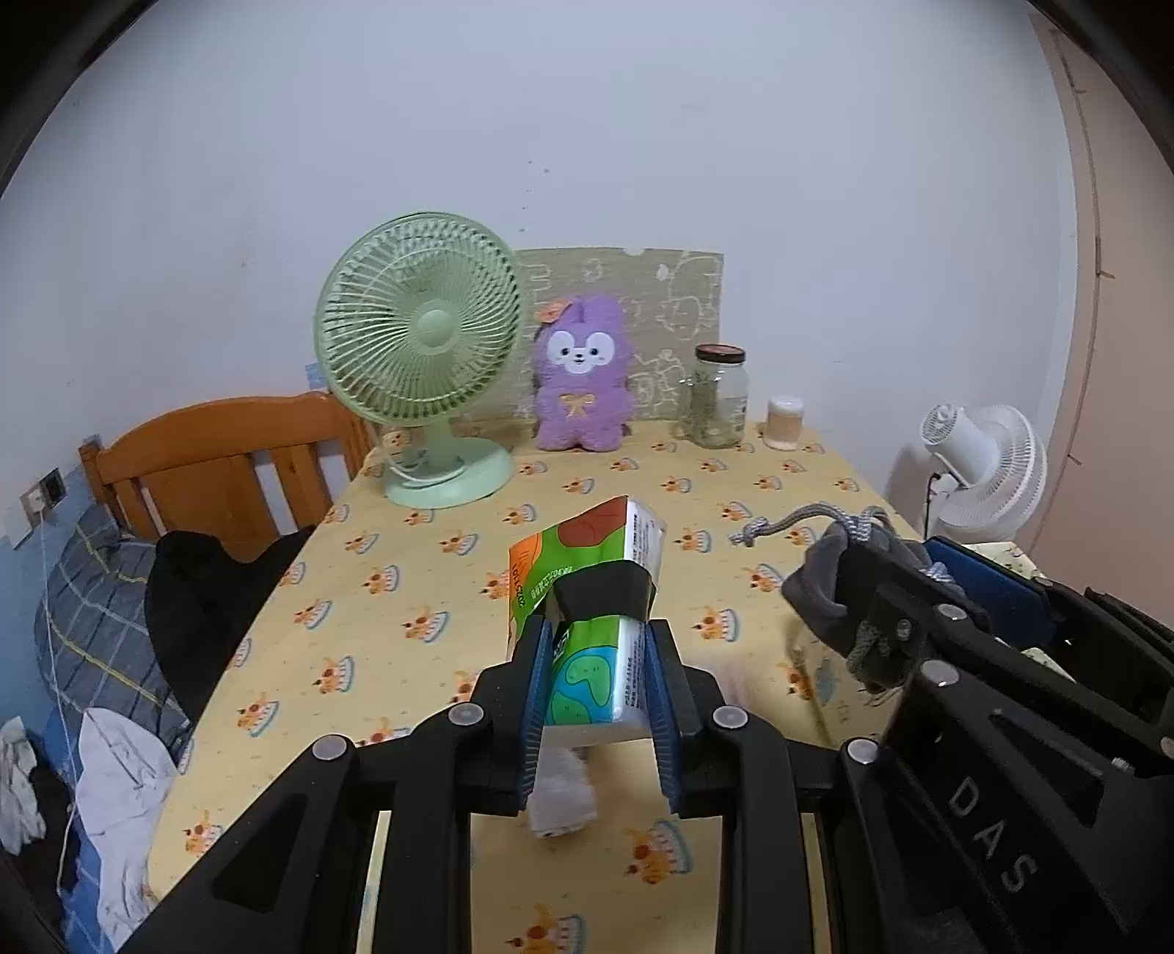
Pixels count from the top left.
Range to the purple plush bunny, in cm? About 57.7 cm from the camera.
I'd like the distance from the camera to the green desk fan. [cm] Maybe 35.2 cm.
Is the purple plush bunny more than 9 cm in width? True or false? true
